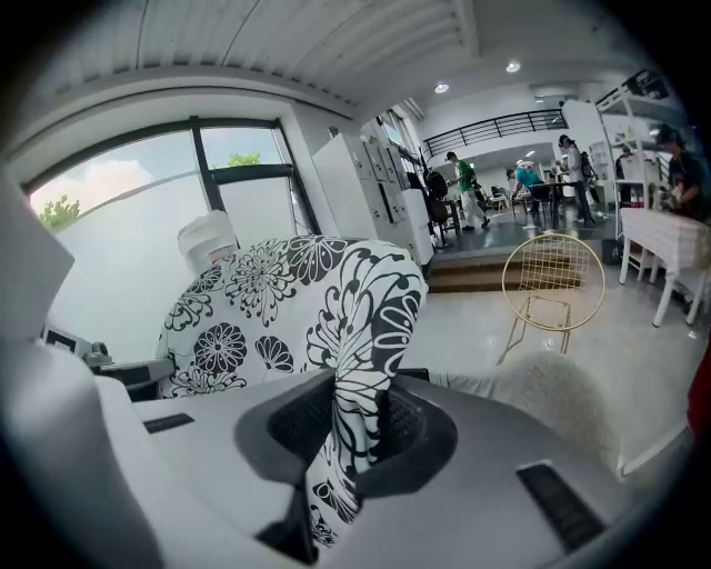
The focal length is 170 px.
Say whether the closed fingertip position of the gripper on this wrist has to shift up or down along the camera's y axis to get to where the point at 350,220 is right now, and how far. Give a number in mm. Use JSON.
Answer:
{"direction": "up", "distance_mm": 653}

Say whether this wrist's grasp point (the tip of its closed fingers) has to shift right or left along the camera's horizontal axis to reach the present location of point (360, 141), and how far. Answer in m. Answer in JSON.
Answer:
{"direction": "right", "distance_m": 0.093}

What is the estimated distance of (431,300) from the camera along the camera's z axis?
5.900 ft

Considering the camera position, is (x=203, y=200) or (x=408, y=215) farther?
(x=408, y=215)

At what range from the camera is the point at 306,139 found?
4.393 ft

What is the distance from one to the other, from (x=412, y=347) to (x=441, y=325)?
0.36 m

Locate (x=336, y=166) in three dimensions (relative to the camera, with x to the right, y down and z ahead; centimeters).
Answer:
(-13.4, -105.6, 128.7)

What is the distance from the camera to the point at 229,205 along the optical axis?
45.89 inches

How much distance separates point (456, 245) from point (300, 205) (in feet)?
7.93

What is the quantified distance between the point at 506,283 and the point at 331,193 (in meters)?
1.99

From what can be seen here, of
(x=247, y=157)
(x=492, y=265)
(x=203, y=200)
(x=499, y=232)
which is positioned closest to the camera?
(x=203, y=200)

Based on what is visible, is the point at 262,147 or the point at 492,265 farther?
the point at 492,265

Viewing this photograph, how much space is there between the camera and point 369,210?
4.325 ft

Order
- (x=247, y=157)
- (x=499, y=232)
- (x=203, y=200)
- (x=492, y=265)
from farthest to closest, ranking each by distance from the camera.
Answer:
(x=499, y=232), (x=492, y=265), (x=247, y=157), (x=203, y=200)

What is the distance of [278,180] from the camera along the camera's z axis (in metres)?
1.50

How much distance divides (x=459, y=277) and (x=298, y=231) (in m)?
1.99

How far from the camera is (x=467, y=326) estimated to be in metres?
1.24

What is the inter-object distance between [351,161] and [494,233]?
2753 mm

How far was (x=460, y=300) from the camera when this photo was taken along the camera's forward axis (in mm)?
1585

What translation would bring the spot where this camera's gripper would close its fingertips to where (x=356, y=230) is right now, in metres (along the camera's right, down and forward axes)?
(0.049, -0.561, 1.379)

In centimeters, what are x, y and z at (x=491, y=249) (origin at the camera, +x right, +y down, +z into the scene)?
(189.1, -49.7, 185.2)

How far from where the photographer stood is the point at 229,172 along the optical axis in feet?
3.51

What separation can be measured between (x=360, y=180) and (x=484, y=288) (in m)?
1.66

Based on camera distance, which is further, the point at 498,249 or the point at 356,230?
the point at 498,249

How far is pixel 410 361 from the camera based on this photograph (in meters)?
1.16

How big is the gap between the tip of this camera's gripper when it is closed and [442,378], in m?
0.38

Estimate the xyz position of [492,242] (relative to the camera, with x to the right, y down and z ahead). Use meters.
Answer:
(2.096, -0.645, 2.017)
